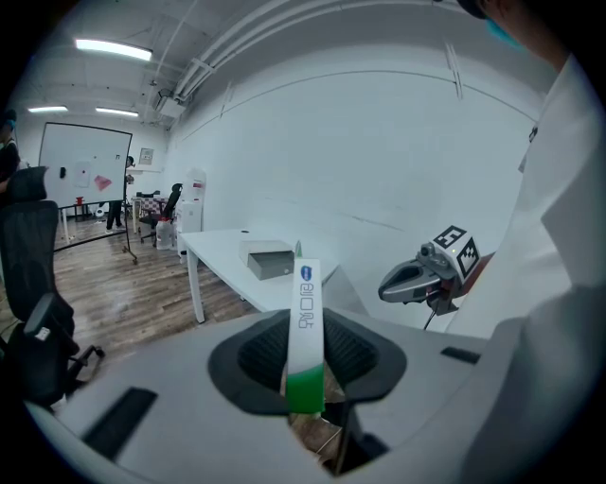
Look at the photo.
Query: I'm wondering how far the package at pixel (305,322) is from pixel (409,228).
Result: 814 millimeters or so.
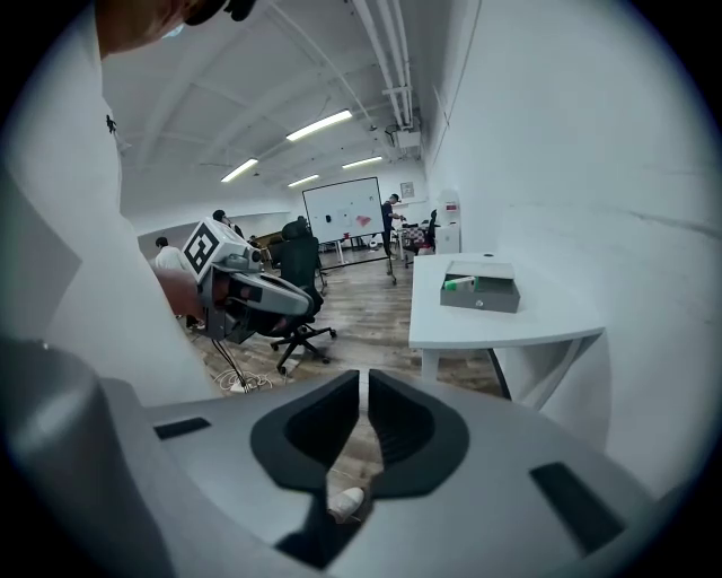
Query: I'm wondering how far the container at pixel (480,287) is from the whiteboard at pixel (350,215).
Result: 2431 millimeters or so.
